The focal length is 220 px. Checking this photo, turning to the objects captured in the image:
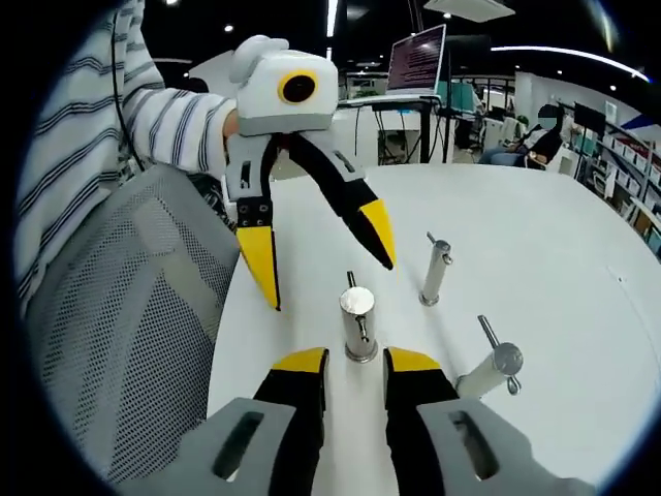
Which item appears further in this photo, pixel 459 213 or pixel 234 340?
pixel 459 213

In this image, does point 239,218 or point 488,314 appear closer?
point 239,218

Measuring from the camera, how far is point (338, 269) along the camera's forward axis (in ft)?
0.762

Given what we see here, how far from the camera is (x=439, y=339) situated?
0.513 feet

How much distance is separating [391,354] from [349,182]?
0.117m

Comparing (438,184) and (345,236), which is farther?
(438,184)

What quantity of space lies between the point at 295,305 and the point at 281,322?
2.3 cm

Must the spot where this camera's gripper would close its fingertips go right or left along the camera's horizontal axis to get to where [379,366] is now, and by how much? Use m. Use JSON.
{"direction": "right", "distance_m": 0.022}

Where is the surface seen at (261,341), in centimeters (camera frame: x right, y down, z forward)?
(-7.1, 7.6, 17.0)

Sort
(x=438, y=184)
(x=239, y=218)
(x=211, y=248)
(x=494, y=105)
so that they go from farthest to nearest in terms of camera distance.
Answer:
1. (x=494, y=105)
2. (x=438, y=184)
3. (x=211, y=248)
4. (x=239, y=218)

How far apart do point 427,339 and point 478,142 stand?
15.153 ft

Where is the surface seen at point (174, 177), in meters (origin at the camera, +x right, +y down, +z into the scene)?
(-0.221, -0.099, 0.208)

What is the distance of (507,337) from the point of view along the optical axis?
0.142 metres

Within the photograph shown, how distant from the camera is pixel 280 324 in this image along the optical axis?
0.598 feet

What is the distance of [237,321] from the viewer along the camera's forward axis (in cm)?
18.6

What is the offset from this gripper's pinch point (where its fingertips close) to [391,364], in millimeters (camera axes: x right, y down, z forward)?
(19, -9, -33)

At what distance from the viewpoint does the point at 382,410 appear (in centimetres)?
11.9

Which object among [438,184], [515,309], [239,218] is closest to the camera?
[239,218]

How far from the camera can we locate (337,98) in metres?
0.135

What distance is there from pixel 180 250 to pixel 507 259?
0.386 m

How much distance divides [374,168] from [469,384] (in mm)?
456

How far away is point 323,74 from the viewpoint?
10.8 cm

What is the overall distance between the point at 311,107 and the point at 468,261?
21.8cm

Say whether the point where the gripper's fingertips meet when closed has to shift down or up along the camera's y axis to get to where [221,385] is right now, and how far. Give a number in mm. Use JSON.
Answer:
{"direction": "down", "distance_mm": 47}

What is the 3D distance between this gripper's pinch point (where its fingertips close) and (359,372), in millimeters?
33

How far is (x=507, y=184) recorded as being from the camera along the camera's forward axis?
0.392 m

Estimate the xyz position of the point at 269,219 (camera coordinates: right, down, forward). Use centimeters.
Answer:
(-4.4, -2.0, 12.1)
